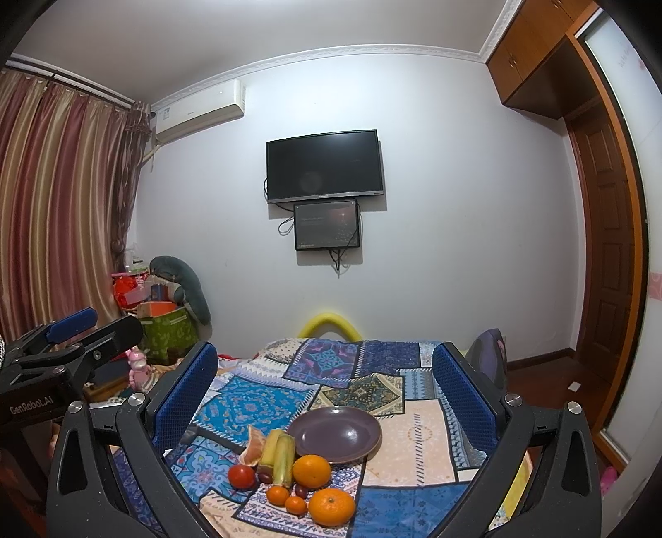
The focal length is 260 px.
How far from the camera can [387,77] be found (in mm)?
1386

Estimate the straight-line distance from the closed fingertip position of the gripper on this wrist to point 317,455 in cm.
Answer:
39.6

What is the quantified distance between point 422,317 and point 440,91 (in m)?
1.60

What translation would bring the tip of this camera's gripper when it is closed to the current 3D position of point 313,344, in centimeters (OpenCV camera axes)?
(-3.7, 21.4, 76.6)

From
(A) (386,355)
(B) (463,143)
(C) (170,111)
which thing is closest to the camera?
(A) (386,355)

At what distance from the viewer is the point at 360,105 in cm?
144.8

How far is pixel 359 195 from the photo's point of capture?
145.3 centimetres

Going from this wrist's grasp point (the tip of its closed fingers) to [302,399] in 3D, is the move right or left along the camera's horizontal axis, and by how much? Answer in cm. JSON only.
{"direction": "left", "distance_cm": 5.3}

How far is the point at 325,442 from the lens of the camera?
0.43 metres

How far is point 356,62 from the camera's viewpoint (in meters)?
1.40

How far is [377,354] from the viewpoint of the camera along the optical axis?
2.656 ft

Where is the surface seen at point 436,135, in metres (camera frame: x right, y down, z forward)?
(0.748, -0.920, 1.390)

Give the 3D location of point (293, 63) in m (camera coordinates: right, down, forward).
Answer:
(-0.225, -1.634, 1.474)

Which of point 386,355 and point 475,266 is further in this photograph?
point 475,266

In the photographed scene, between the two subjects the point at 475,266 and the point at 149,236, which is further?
the point at 149,236

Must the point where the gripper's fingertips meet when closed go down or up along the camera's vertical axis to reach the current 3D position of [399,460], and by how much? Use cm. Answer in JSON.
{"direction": "down", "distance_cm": 30.7}

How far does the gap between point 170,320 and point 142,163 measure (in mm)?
1524

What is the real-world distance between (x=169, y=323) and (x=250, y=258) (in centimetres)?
71.2

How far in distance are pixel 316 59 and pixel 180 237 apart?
5.730 ft

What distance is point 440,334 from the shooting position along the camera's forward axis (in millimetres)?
1525

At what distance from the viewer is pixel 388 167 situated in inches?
57.95

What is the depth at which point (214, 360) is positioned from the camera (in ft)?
0.37

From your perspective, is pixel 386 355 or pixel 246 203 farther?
pixel 246 203

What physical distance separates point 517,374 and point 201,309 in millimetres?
2364

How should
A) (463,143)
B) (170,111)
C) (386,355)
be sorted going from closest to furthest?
(386,355) → (463,143) → (170,111)

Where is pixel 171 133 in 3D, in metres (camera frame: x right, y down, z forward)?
(-1.281, -1.186, 1.639)

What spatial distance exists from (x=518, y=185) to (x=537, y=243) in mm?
431
